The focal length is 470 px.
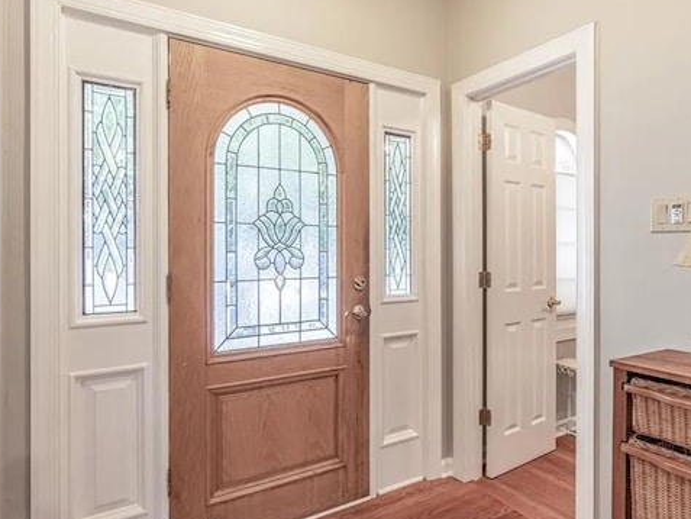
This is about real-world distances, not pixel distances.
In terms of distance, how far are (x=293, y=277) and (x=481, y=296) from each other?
1050 mm

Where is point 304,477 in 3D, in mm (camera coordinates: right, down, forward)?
(-185, 1009, 2159)

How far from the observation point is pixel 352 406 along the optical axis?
2.27 meters

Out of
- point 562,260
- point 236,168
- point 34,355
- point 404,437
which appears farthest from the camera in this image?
point 562,260

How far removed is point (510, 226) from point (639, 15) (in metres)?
1.16

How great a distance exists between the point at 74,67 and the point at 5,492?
1469 mm

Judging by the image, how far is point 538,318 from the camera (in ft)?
8.89

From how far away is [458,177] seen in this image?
2481 millimetres

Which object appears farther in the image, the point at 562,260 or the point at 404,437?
the point at 562,260

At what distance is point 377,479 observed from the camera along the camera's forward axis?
7.68 feet

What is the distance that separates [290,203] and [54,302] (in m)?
0.96

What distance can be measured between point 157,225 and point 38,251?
386 mm

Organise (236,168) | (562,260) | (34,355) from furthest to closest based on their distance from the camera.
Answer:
1. (562,260)
2. (236,168)
3. (34,355)

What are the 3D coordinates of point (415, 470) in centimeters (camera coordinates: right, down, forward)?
(37, 113, 246)

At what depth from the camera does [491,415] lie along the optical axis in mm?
2513

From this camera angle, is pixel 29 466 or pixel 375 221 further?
pixel 375 221

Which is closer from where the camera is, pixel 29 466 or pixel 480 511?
pixel 29 466

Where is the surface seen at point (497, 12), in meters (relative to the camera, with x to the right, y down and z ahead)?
(0.75, -1.22, 2.30)

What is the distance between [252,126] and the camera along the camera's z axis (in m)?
2.05

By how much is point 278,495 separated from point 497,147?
2054 millimetres

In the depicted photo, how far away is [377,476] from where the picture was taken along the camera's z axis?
2342 millimetres

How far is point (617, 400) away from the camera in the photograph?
146 cm

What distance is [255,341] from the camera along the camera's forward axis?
2.05m
